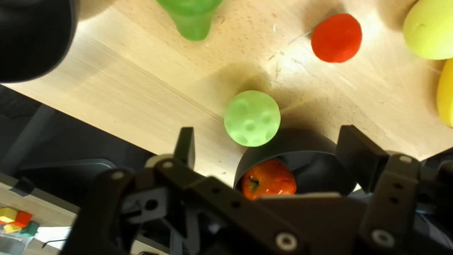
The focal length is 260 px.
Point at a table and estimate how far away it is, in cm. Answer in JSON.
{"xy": [148, 85], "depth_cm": 30.7}
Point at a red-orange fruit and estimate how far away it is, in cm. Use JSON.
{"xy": [270, 179], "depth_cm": 35.8}
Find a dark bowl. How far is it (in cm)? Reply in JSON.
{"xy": [300, 141], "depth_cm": 31.5}
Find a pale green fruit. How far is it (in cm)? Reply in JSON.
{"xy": [252, 118], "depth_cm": 27.7}
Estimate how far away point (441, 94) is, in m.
0.307
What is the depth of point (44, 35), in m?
0.230
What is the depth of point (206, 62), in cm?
28.7
